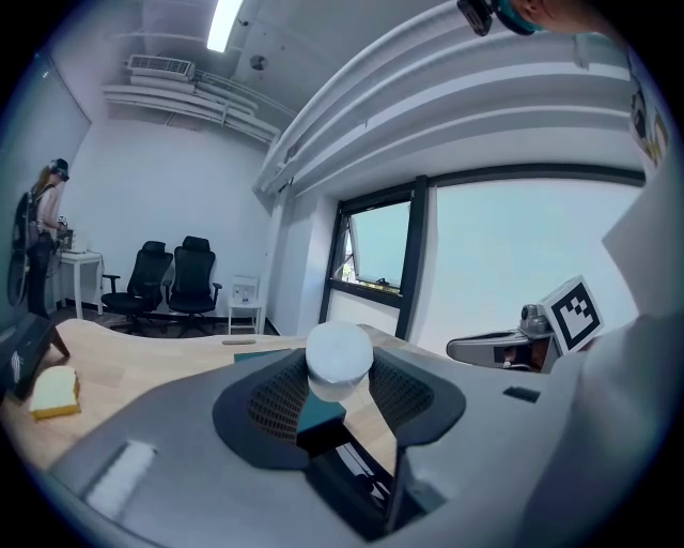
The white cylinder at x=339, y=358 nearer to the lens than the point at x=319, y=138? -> Yep
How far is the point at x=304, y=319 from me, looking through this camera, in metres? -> Roughly 1.621 metres
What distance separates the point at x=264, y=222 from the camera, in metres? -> Roughly 2.299 metres
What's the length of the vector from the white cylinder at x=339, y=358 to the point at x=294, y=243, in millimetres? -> Roughly 1945 millimetres
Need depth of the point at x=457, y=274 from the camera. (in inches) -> Roughly 35.0 inches
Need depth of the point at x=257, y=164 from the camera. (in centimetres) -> Roughly 206.8 centimetres
